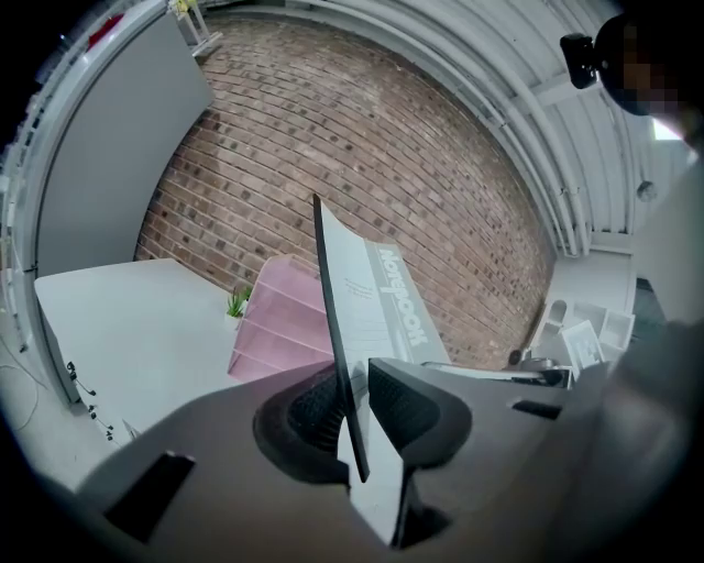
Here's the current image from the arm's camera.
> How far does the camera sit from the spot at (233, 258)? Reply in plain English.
The spot at (233, 258) lies at roughly 59.9 cm from the camera.
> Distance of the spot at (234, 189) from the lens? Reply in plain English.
By my estimate, the spot at (234, 189) is 54.7 cm from the camera.
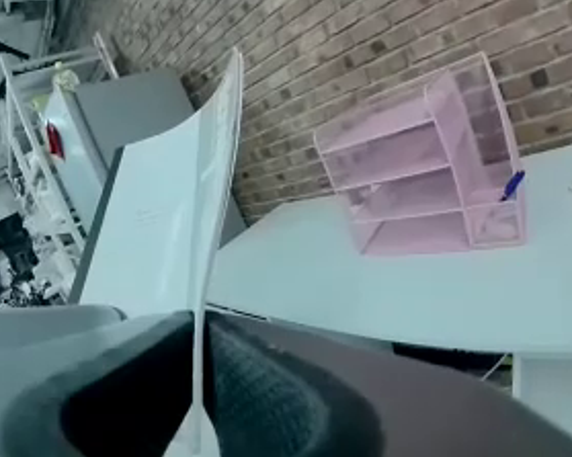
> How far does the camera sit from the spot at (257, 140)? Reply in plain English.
The spot at (257, 140) lies at roughly 119.3 cm from the camera.
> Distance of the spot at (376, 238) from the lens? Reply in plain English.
By my estimate, the spot at (376, 238) is 70.8 cm from the camera.
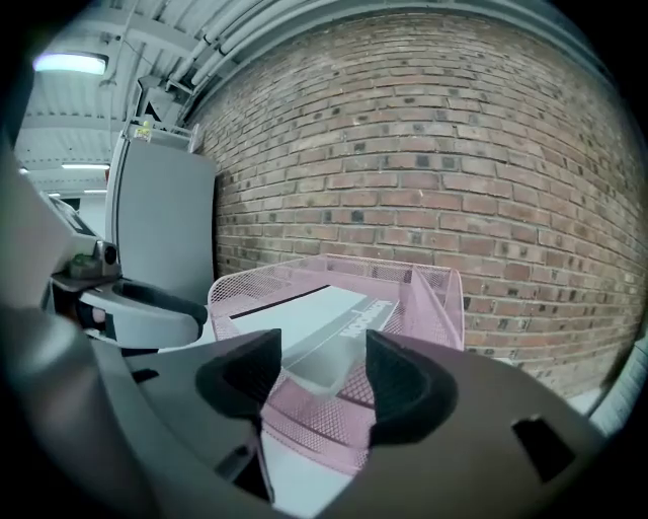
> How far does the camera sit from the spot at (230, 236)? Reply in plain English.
The spot at (230, 236) lies at roughly 76.7 cm from the camera.
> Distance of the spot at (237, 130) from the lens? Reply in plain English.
By my estimate, the spot at (237, 130) is 67.7 cm from the camera.
